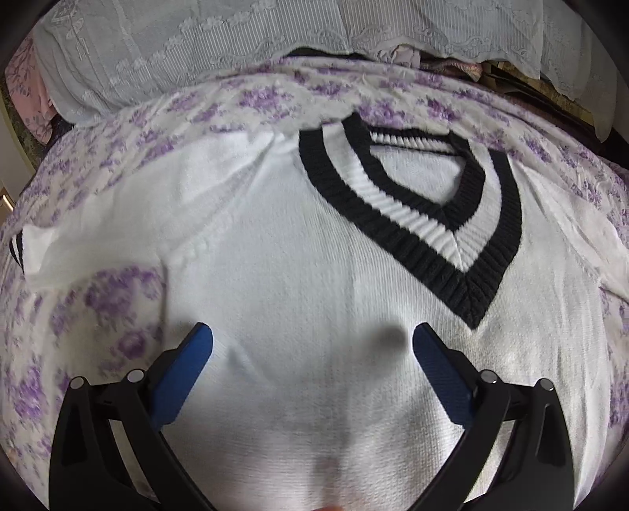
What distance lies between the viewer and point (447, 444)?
76 millimetres

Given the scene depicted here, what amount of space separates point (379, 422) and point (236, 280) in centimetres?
10.7

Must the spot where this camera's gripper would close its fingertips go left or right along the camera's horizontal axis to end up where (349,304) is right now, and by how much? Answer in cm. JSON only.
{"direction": "right", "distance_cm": 2.0}

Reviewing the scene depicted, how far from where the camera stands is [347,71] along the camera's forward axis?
300 mm

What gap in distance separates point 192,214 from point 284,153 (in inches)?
3.87

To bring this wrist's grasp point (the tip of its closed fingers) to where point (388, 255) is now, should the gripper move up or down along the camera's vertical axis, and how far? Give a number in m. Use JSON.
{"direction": "up", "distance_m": 0.037}

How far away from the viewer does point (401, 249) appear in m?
0.14

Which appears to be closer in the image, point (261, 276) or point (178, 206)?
point (261, 276)

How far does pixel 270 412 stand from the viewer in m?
0.10

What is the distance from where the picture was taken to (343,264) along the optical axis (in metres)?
0.14

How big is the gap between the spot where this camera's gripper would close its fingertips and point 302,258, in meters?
0.04

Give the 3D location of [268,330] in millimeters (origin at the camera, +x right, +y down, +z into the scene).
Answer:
(-22, 37, 119)

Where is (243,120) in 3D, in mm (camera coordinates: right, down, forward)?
(-83, -167, 250)

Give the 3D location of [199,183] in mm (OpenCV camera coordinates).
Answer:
(-93, -62, 179)

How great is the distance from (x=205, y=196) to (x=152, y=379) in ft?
0.47

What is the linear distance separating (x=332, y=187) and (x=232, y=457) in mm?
183

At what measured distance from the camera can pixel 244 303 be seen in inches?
5.01

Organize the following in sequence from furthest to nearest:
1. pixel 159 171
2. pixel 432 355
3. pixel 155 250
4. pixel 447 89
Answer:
pixel 447 89
pixel 159 171
pixel 155 250
pixel 432 355

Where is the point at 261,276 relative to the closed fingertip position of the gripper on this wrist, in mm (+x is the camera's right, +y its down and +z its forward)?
(-28, -25, 4)

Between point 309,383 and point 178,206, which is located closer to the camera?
point 309,383

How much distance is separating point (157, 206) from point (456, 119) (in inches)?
13.97

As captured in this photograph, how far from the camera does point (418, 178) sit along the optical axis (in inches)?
7.39

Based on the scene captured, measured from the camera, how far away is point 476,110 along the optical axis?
0.752 ft

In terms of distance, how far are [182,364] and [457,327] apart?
13.2 centimetres

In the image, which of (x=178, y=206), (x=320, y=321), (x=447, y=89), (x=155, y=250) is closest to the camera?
(x=320, y=321)

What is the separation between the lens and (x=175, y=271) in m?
0.14

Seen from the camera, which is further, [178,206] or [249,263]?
[178,206]
